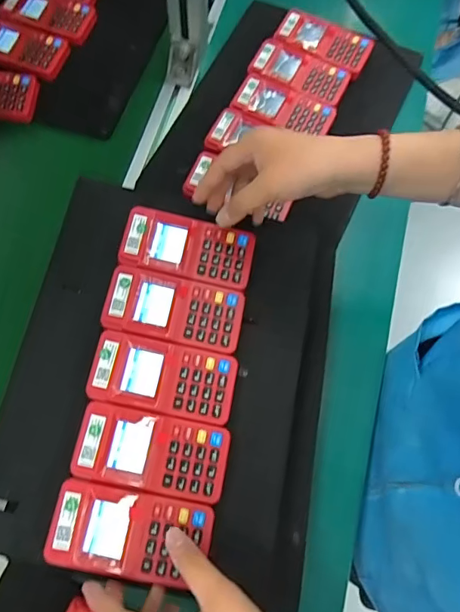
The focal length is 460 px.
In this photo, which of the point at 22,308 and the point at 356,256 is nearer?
the point at 356,256

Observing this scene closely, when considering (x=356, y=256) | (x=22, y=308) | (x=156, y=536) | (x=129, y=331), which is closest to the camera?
(x=156, y=536)

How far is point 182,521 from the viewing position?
35.6cm

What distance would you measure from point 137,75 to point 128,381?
0.442 meters

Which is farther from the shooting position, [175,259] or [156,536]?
[175,259]

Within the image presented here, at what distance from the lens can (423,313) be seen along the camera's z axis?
78.6cm

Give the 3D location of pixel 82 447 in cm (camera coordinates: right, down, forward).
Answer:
(-11.8, 11.4, 36.1)

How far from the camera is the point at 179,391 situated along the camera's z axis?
0.391m

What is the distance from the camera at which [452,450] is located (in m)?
0.324

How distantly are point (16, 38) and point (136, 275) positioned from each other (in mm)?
429

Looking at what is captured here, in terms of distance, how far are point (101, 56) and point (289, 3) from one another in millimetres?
277

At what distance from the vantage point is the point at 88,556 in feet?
1.106

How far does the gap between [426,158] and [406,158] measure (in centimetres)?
1.4

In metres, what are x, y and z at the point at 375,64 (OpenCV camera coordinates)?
(0.188, -0.314, 0.633)

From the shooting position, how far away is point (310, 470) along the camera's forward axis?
0.423m

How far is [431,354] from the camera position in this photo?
40.9 centimetres

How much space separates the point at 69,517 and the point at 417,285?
63.9 centimetres

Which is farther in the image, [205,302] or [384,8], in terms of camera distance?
[384,8]

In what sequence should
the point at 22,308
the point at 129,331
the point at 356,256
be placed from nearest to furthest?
the point at 129,331
the point at 356,256
the point at 22,308

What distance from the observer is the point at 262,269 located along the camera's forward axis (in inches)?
18.00

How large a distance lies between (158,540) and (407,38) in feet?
3.067

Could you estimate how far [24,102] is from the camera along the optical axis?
584 millimetres

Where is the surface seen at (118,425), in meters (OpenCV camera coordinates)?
(-0.092, 0.099, 0.372)
